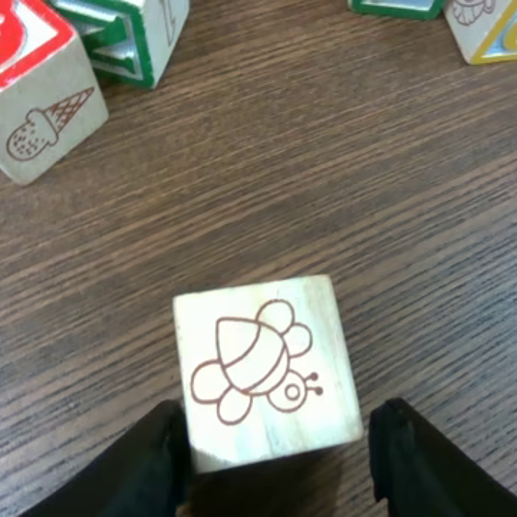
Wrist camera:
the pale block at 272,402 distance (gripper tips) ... 1.5 cm
